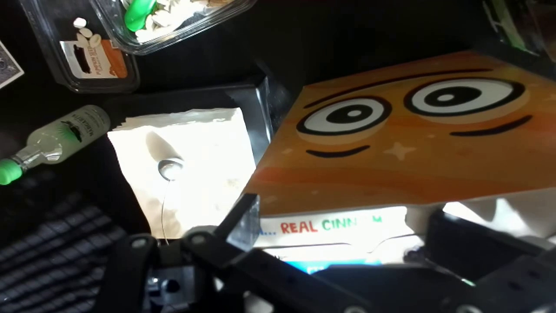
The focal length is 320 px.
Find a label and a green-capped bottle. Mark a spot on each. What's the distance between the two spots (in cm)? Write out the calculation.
Label: pixel (97, 61), depth ~ 43.7 cm
Green-capped bottle: pixel (69, 133), depth ~ 41.7 cm
Offset across the image ~ 10.3 cm
Depth offset = 43.7 - 41.7 = 2.0 cm
Straight-line distance = sqrt(offset across the image**2 + depth offset**2) = sqrt(10.3**2 + 2.0**2) = 10.5 cm
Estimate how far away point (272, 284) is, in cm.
8.6
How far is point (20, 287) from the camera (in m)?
0.764
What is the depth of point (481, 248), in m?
0.116
